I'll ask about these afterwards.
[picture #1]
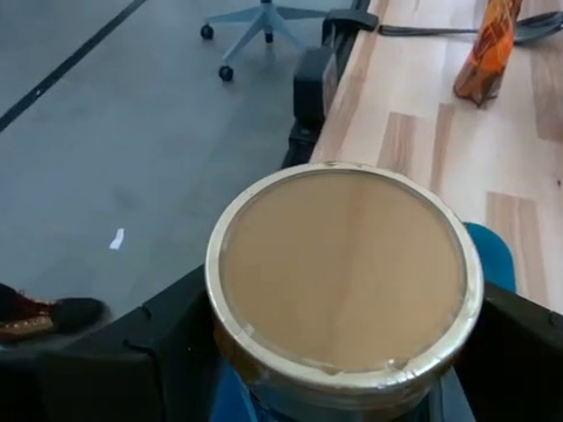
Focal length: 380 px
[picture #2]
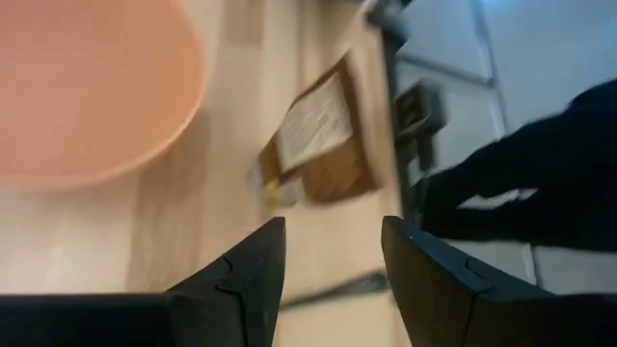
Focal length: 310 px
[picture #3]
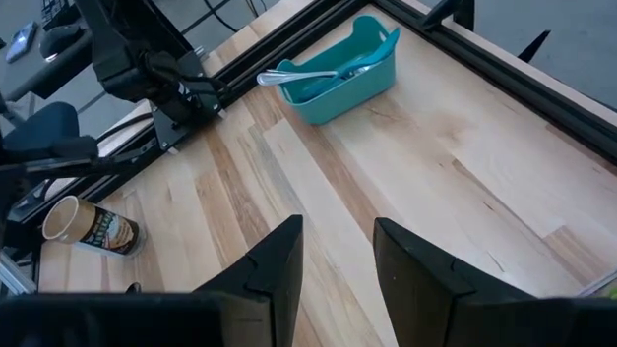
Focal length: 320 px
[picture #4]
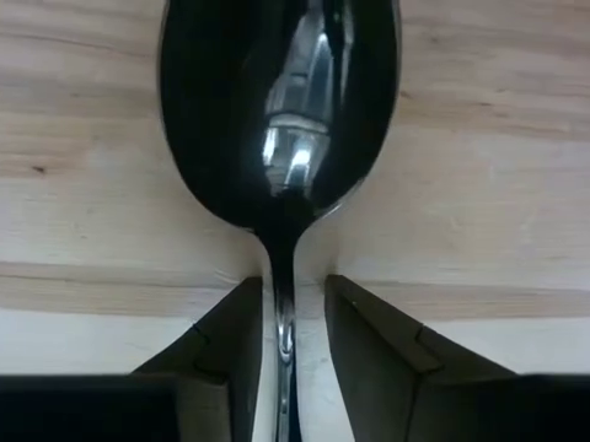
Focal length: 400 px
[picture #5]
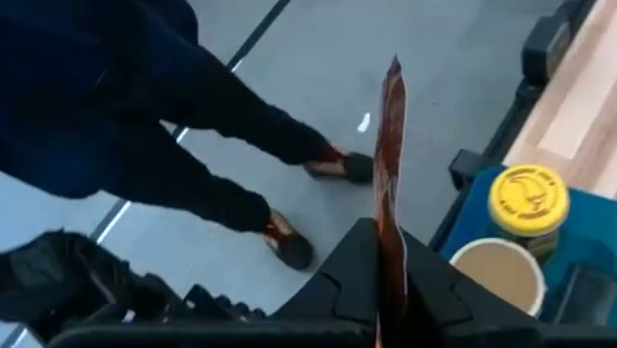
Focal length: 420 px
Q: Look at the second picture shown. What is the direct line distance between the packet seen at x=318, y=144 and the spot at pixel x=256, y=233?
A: roughly 0.115 m
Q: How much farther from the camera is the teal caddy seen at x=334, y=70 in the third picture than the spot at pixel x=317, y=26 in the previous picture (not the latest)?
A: 0.398 m
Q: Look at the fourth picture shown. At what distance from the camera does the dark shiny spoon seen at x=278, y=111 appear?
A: roughly 0.086 m
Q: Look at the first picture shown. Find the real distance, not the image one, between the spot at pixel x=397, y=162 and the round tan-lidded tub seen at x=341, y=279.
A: roughly 0.256 m
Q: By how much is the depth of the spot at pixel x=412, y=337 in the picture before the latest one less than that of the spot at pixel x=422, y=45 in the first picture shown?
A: 0.344 m
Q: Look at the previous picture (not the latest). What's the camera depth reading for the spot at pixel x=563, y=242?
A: roughly 0.118 m
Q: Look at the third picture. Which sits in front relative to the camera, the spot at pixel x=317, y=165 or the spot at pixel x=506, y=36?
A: the spot at pixel x=317, y=165
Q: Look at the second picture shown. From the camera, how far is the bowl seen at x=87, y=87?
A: roughly 0.219 m
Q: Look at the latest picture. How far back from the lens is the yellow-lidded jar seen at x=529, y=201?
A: roughly 0.269 m
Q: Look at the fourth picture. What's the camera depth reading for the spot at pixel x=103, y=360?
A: roughly 0.117 m
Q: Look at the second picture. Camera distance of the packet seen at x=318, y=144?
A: roughly 0.197 m
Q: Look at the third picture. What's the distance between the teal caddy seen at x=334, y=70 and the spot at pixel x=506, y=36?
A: roughly 1.354 m
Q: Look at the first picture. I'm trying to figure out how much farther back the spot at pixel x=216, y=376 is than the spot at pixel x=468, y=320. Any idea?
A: roughly 0.023 m
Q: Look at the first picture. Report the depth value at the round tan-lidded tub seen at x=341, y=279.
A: roughly 0.080 m
